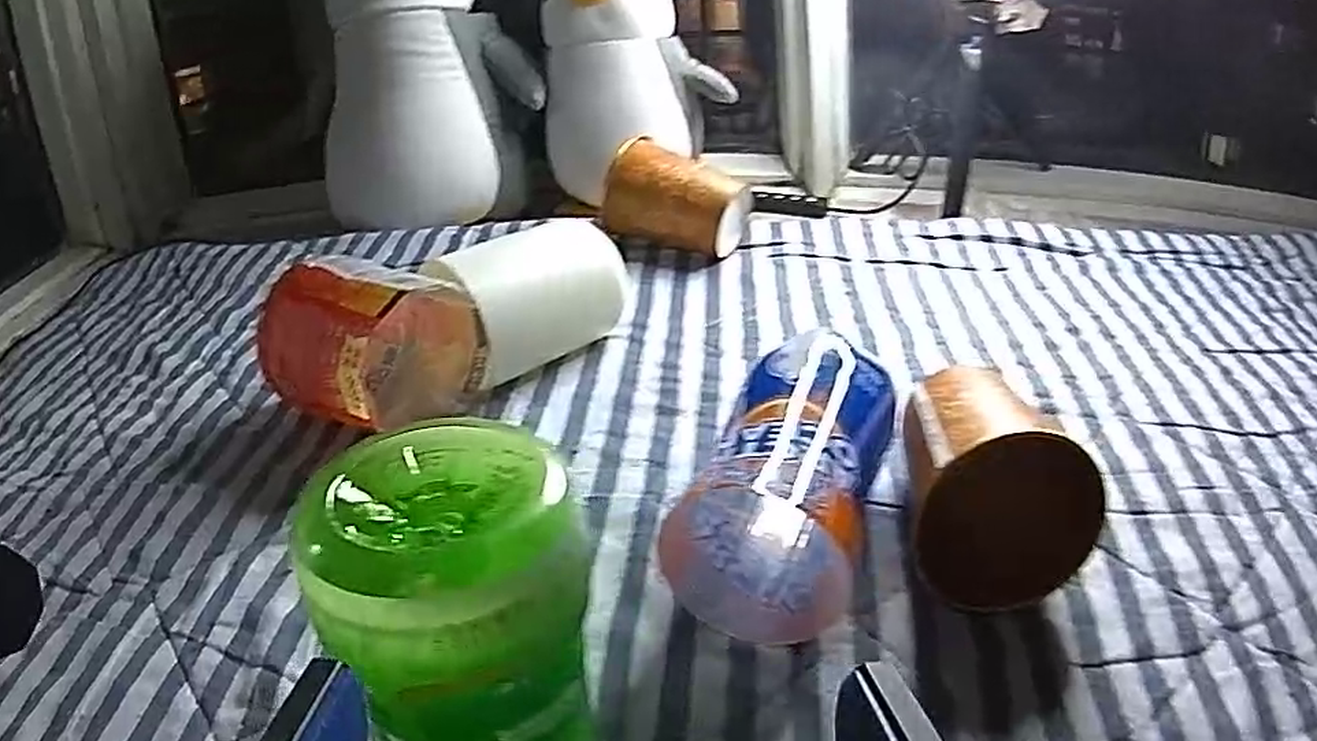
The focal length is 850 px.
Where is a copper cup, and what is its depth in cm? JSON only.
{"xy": [666, 197], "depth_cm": 54.1}
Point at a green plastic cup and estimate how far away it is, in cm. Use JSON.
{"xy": [438, 544], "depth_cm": 16.6}
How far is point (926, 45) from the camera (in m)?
0.608
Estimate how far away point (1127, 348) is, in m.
0.420
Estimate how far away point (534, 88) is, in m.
0.641
